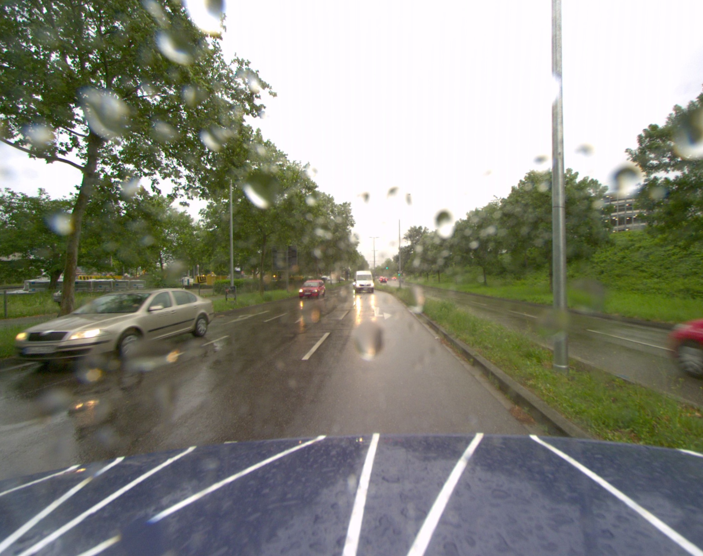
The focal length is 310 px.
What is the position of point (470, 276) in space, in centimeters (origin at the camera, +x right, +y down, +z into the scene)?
(2244, -24, 5533)

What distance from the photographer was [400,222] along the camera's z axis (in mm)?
31321

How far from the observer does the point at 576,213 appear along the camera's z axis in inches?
812

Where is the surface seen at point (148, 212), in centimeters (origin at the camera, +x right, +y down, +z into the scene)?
(-858, -280, 1393)

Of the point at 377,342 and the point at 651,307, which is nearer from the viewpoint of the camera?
the point at 377,342

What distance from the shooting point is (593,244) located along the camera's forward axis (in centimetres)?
2246

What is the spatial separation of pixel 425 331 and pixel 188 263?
47.9 meters

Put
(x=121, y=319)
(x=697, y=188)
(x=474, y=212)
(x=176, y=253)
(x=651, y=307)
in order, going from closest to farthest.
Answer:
(x=121, y=319)
(x=697, y=188)
(x=651, y=307)
(x=474, y=212)
(x=176, y=253)

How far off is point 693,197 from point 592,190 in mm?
14329

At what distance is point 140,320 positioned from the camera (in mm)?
7138

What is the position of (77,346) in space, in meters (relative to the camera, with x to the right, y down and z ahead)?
(-4.97, 1.25, 6.07)

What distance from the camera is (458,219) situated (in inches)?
1554

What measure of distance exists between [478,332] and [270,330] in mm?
6761

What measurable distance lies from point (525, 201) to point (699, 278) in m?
11.4

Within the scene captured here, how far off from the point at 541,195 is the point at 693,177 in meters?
14.1

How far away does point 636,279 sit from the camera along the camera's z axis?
65.1ft

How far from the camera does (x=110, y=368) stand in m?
6.55

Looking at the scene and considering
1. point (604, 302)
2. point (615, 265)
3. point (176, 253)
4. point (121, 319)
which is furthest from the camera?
point (176, 253)

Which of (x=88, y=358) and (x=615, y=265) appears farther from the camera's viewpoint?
(x=615, y=265)

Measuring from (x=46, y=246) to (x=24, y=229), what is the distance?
1.68 m

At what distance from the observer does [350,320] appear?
12.5m

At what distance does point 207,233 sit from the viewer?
26607mm

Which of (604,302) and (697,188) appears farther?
(604,302)
